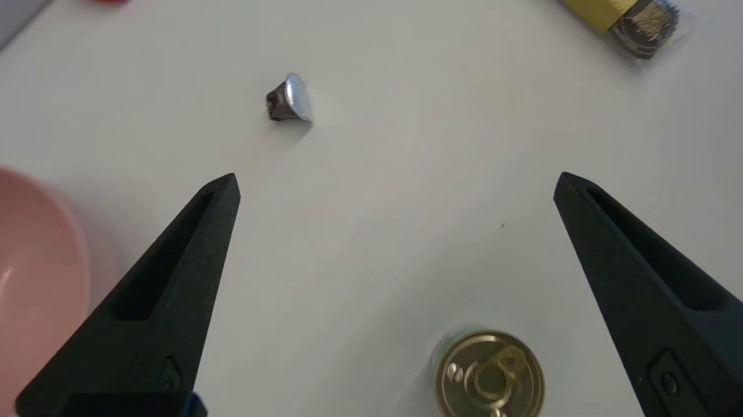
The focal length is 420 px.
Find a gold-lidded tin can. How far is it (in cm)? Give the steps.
Position in the image: (487, 374)
Edges: (433, 378), (542, 374)
Span in the image = √((542 − 433)² + (378 − 374)²) = 109 px
Real span ≈ 6.6 cm
Distance = focal length × real span ÷ span in the image = 420 × 6.6 ÷ 109 = 25.4 cm
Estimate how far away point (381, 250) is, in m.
0.30
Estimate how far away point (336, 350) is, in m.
0.29
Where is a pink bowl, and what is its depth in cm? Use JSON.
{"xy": [18, 269], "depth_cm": 29.0}
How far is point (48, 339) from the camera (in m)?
0.28
